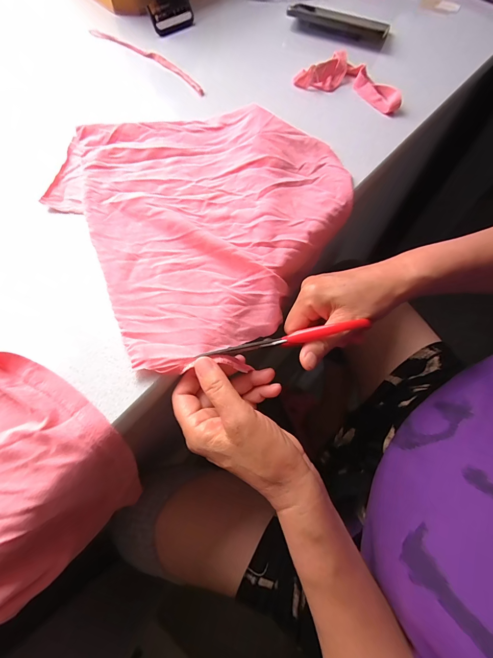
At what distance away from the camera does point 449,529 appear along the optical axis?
211mm

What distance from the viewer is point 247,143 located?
0.364 meters

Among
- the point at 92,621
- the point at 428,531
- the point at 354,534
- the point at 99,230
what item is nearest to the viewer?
the point at 428,531

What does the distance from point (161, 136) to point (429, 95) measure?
0.788 meters

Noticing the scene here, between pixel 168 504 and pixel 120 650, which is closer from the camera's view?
pixel 168 504

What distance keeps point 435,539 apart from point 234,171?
0.391 m

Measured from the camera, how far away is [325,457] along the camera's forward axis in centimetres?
45.2

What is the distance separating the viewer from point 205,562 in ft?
1.196

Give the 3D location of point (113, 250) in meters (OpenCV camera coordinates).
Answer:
(-0.136, -0.080, 0.309)

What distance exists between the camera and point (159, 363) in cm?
25.3

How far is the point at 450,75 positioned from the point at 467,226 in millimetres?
434

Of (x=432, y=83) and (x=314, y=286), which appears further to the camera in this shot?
(x=432, y=83)

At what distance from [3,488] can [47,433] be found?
0.150ft

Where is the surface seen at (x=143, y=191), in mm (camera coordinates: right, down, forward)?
(-117, -155, 343)

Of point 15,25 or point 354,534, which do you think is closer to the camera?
point 354,534

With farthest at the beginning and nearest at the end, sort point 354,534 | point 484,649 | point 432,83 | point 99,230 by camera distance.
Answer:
point 432,83 → point 354,534 → point 99,230 → point 484,649

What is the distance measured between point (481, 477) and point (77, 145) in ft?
1.735

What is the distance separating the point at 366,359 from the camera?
0.589 metres

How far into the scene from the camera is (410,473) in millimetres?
262

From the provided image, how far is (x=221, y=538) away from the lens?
0.378 m

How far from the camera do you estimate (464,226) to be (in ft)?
3.224

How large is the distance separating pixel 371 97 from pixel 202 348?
1.483ft

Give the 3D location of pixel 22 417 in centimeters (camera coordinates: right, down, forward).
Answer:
(-17.9, 7.1, 24.2)
